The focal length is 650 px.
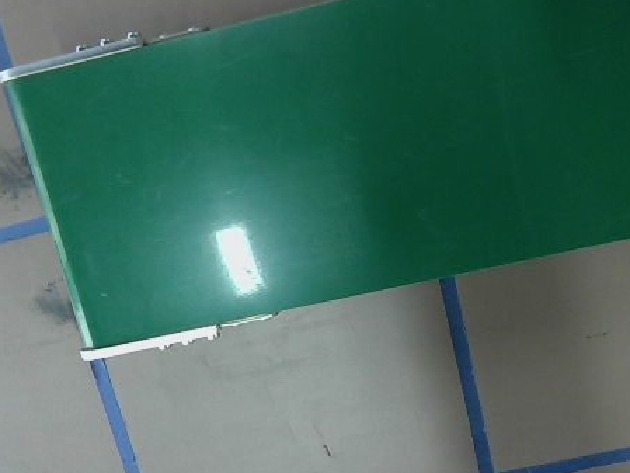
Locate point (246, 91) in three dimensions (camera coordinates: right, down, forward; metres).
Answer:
(-0.035, -0.074, 0.341)

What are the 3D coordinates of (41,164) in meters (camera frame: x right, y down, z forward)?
(-0.146, -0.038, 0.355)

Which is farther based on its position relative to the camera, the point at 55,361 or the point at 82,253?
the point at 55,361

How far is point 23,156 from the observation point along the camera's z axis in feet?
1.402

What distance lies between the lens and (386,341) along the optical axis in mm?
422

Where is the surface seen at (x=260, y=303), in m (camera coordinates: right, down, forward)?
(-0.030, 0.037, 0.353)

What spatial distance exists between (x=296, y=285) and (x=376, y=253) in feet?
0.153

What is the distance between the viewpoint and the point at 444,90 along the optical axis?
0.333 meters

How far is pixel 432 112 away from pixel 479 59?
35 mm

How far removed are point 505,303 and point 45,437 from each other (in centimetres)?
32.8

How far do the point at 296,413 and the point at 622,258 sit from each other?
0.767 feet

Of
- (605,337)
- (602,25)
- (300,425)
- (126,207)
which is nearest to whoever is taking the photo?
(602,25)

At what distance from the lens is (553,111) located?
32.9cm

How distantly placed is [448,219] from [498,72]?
0.256 feet

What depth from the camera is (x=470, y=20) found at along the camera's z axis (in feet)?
1.076

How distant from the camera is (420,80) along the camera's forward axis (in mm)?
333

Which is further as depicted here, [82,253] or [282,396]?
[282,396]

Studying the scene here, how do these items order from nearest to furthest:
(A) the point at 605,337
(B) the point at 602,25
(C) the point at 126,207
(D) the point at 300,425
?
(B) the point at 602,25, (C) the point at 126,207, (A) the point at 605,337, (D) the point at 300,425

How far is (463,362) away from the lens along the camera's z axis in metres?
0.419

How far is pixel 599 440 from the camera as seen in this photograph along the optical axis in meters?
0.418

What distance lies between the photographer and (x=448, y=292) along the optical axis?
0.413 metres

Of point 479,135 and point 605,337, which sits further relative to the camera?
point 605,337

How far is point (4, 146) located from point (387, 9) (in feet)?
0.855
